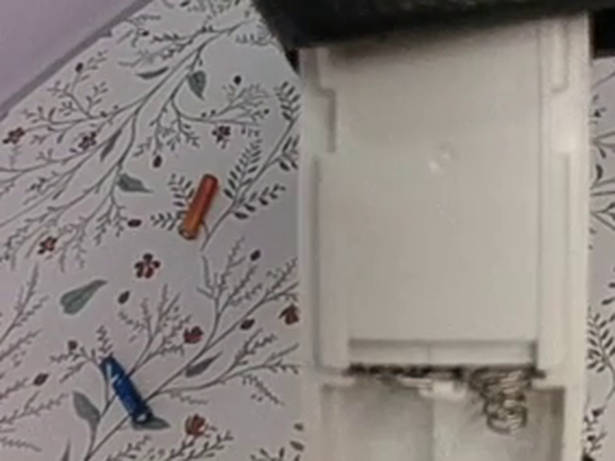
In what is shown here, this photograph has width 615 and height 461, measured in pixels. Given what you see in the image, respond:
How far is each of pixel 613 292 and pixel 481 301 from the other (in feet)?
1.029

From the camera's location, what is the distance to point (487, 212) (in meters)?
0.068

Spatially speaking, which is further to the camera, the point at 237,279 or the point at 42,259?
the point at 42,259

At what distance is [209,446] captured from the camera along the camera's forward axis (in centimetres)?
36.2

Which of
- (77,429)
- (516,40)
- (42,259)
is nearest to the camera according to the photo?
(516,40)

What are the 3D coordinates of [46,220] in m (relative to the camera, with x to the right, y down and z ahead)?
(-0.177, -0.003, 0.485)

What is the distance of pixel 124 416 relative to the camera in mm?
384

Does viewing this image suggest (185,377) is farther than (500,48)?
Yes

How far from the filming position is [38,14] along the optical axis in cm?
58.1

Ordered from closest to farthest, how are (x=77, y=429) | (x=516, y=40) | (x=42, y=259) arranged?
(x=516, y=40) < (x=77, y=429) < (x=42, y=259)

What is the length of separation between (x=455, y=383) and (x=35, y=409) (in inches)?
14.85

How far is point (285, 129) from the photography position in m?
0.478

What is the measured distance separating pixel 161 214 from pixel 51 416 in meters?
0.143

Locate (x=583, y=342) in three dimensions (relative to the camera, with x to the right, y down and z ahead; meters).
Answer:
(0.027, 0.012, 0.069)

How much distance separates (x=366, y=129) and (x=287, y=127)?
41.4 centimetres

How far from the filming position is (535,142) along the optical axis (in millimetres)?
66

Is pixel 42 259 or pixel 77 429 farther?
pixel 42 259

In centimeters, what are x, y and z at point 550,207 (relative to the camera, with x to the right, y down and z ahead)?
(2.3, -0.2, 6.7)

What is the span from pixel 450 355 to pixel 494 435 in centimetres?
1.1

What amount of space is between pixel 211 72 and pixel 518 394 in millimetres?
486

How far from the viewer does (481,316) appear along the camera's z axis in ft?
0.229

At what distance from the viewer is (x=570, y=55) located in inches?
2.56

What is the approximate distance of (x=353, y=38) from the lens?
6.4 centimetres
